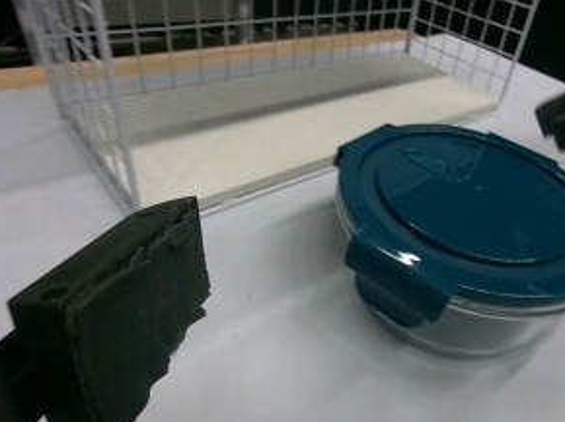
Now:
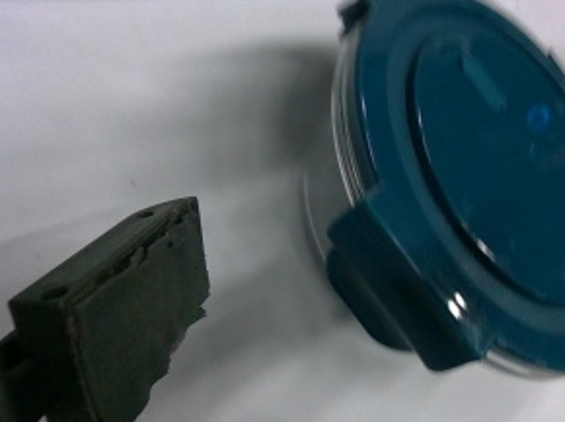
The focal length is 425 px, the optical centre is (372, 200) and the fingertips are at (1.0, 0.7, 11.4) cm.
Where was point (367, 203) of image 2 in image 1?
[356, 235]
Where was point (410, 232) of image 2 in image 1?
[387, 241]
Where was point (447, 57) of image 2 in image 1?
[400, 157]
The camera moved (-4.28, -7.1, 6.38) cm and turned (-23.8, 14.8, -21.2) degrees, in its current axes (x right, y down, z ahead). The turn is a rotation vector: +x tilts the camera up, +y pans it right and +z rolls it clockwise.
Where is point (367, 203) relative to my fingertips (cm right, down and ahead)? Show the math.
Same point in image 1: (356, 235)
Lens distortion: small
Corrected for the turn = (356, 235) rotated by (23.8, -14.8, 21.2) degrees = (261, 22)
Shift in y = 22 - 203 = -181 px
Pixels from centre = 22 - 200 = -178 px
Depth = (focal length · move down - pixels from centre · move ahead) / shift = (425 · (-7.1) - (-178) · 6.38) / (-181) = (-3017.5 - (-1135.64)) / (-181) = -1881.86 / (-181) = 10.4 cm
Right of the camera = (x - centre x) · depth / focal length = (367 - 372) · 10.4 / 425 = -0.1 cm
Down from the camera = (y - centre y) · depth / focal length = (203 - 200) · 10.4 / 425 = 0.1 cm
Offset = (right, down, depth) - fingertips = (-0.1, 0.1, 10.4) - (1.0, 0.7, 11.4) = (-1.1, -0.6, -1.0) cm
Between the fingers? yes
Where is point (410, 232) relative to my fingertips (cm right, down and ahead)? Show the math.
Same point in image 1: (387, 241)
Lens distortion: small
Corrected for the turn = (387, 241) rotated by (23.8, -14.8, 21.2) degrees = (292, 43)
Shift in y = 43 - 232 = -189 px
Pixels from centre = 43 - 200 = -157 px
Depth = (focal length · move down - pixels from centre · move ahead) / shift = (425 · (-7.1) - (-157) · 6.38) / (-189) = (-3017.5 - (-1001.66)) / (-189) = -2015.84 / (-189) = 10.7 cm
Right of the camera = (x - centre x) · depth / focal length = (410 - 372) · 10.7 / 425 = 1.0 cm
Down from the camera = (y - centre y) · depth / focal length = (232 - 200) · 10.7 / 425 = 0.8 cm
Offset = (right, down, depth) - fingertips = (1.0, 0.8, 10.7) - (1.0, 0.7, 11.4) = (0.0, 0.1, -0.7) cm
Between the fingers? yes
